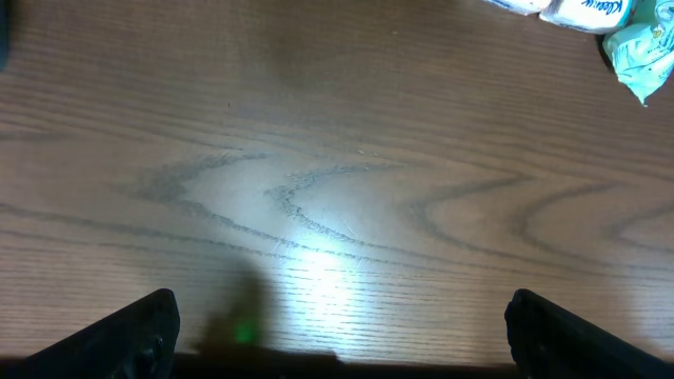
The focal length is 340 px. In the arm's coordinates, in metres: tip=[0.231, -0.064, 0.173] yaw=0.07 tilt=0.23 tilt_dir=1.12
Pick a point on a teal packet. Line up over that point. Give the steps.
Teal packet: at (639, 45)
Going straight down, the gripper lands at: (311, 174)
Offset right in the image ≈ 0.236 m
Offset up in the image ≈ 0.099 m
Image right, in the arm's axes = (cos(yaw), sin(yaw)) = (cos(0.07), sin(0.07)) = (0.998, 0.070)
Image up, in the arm's axes = (-sin(yaw), cos(yaw)) = (-0.070, 0.998)
Move = offset right × image right + offset up × image up = 0.236 × (0.998, 0.070) + 0.099 × (-0.070, 0.998) = (0.229, 0.115) m
New position = tip + move = (0.231, -0.064) + (0.229, 0.115) = (0.460, 0.051) m
Distance to move = √(0.229² + 0.115²) = 0.256 m
Lined up before the move (within 0.02 m)? 0.256 ≥ 0.02, so no
